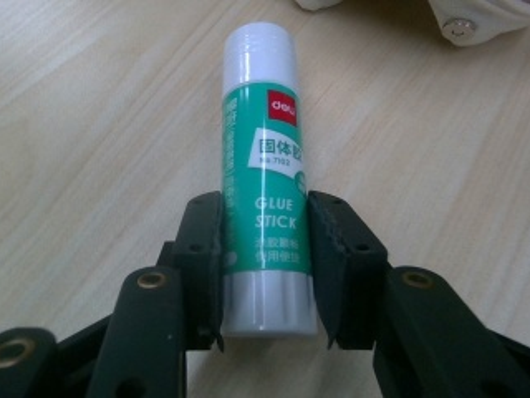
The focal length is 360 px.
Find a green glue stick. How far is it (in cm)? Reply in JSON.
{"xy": [270, 305], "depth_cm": 8.0}
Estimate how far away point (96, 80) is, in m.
0.15
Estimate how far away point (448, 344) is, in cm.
5.3
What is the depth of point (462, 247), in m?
0.12
